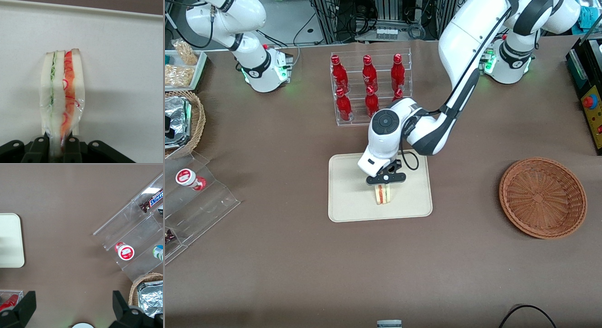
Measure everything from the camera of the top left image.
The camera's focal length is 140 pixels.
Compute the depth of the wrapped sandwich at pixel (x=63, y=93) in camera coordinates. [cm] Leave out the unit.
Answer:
14.1
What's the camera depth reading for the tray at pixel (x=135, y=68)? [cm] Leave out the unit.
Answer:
21.9
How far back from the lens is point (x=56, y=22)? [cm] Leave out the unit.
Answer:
19.5
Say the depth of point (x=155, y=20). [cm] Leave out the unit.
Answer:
21.5
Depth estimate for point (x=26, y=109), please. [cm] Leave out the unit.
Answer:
20.2
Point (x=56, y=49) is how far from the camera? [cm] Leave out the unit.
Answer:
19.9
